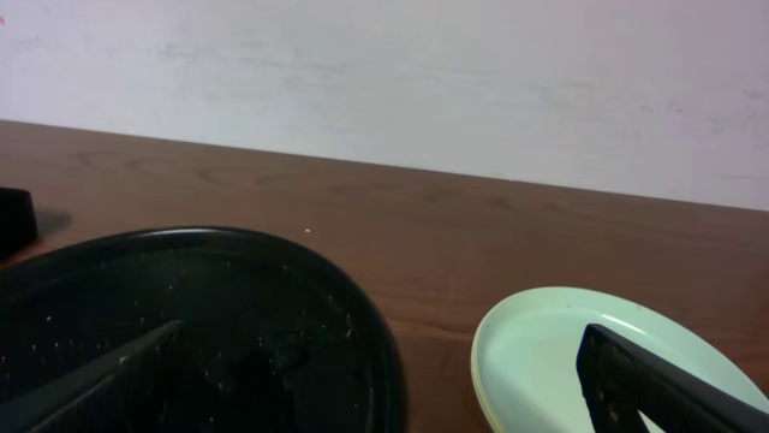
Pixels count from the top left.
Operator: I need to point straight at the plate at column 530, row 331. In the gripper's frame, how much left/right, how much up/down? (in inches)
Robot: 4.8 inches to the right and 5.8 inches down.
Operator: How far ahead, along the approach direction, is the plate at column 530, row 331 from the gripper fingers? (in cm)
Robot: Around 18.0 centimeters.
